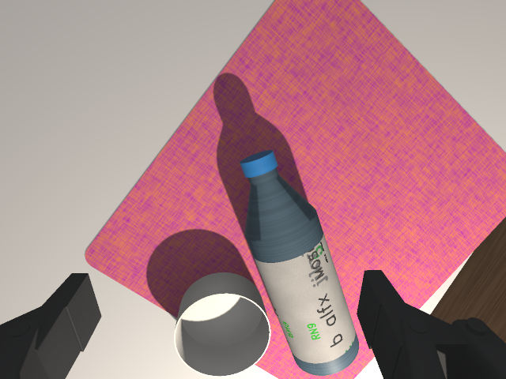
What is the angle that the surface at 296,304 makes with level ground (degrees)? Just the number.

22

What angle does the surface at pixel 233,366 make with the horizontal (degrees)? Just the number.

89

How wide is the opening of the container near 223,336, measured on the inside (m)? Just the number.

0.088

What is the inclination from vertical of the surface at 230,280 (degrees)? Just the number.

2

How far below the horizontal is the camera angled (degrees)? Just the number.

75

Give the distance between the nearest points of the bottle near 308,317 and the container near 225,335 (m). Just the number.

0.008

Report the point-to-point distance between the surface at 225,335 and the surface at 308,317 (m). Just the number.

0.113

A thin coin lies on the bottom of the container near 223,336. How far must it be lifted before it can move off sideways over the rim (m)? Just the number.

0.039

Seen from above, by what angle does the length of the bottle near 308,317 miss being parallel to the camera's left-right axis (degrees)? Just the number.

70

